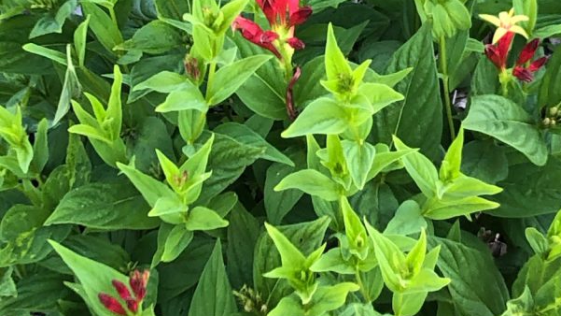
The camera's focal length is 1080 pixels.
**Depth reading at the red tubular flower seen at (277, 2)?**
16.9 inches

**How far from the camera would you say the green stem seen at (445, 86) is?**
19.5 inches

